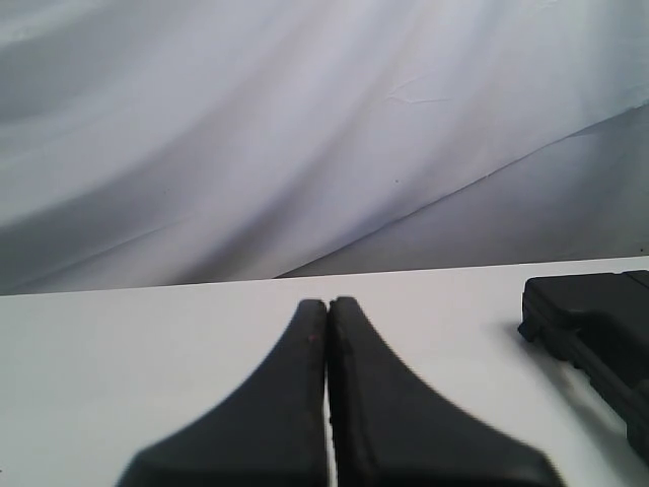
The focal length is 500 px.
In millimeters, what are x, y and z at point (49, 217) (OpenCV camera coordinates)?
(-506, -6, 932)

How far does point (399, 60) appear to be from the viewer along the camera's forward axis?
0.90m

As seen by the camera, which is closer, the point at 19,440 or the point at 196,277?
the point at 19,440

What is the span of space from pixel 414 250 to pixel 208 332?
21.60 inches

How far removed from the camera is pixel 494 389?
462mm

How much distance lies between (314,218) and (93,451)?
0.62 metres

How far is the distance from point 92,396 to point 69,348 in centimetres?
10.9

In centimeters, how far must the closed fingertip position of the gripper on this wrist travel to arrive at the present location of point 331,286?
55.4

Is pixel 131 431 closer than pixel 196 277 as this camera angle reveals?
Yes

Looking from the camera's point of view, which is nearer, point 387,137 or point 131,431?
point 131,431

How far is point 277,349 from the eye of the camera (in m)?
0.09

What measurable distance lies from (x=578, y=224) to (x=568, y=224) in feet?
0.07

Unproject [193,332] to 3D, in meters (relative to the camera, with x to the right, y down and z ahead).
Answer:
(-0.150, 0.129, 0.582)

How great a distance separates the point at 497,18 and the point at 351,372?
37.35 inches

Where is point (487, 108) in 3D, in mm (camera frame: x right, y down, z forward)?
(308, -211, 940)

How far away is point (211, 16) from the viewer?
0.86m

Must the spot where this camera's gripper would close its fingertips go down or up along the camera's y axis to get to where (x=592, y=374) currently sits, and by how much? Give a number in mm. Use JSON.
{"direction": "down", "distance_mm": 97}

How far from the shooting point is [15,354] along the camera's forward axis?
0.56 meters

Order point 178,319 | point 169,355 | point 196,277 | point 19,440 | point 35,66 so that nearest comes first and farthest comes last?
point 19,440 < point 169,355 < point 178,319 < point 35,66 < point 196,277

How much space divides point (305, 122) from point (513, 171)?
42.0 cm

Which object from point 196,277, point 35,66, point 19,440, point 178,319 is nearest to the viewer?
point 19,440

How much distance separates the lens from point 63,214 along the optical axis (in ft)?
3.06

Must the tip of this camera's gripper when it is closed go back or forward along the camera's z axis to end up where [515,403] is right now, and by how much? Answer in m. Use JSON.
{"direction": "forward", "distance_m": 0.323}

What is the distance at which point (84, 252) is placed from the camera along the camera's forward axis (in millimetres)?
958

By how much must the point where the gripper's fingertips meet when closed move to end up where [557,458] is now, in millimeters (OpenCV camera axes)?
(177, 148, 264)

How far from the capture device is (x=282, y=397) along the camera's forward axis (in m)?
0.07

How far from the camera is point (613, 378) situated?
405 mm
